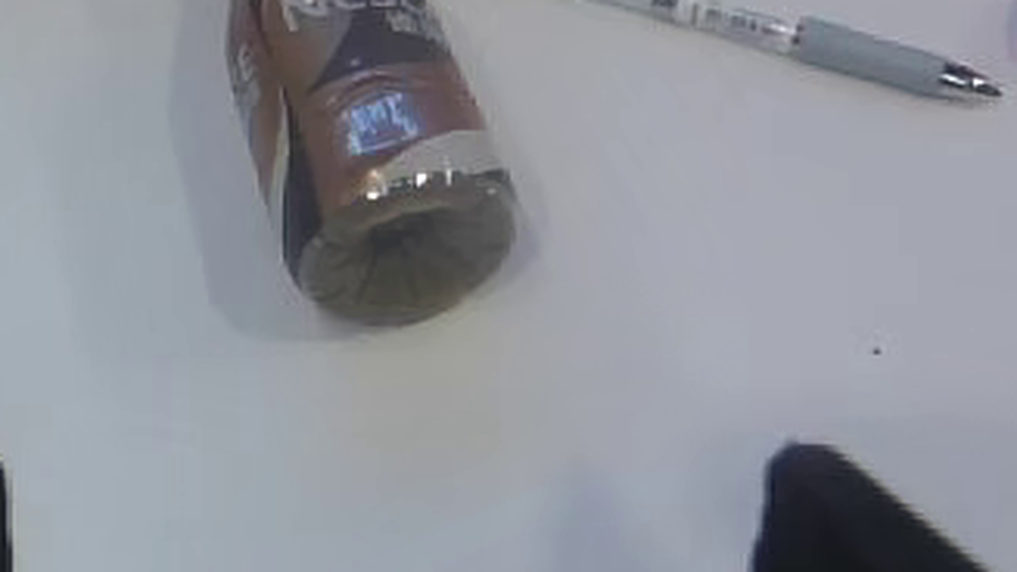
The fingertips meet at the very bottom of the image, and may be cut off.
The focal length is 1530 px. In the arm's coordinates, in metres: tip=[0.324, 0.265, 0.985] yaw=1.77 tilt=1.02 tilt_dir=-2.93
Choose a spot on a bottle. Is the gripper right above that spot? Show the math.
Bottle: pixel (390, 197)
Spot straight below the gripper: below the picture
Gap right in the picture ~ 0.001 m
Gap up in the picture ~ 0.155 m
Picture right, in the arm's axes = (cos(yaw), sin(yaw)) = (cos(1.77), sin(1.77)) = (-0.198, 0.980)
Picture up, in the arm's axes = (-sin(yaw), cos(yaw)) = (-0.980, -0.198)
Move = gap right * picture right + gap up * picture up = 0.001 * (-0.198, 0.980) + 0.155 * (-0.980, -0.198) = (-0.152, -0.030) m
New position = tip + move = (0.324, 0.265) + (-0.152, -0.030) = (0.172, 0.235) m
Distance to move = sqrt((-0.152)**2 + (-0.030)**2) = 0.155 m
Lined up (within 0.02 m)? 0.155 >= 0.02, so no
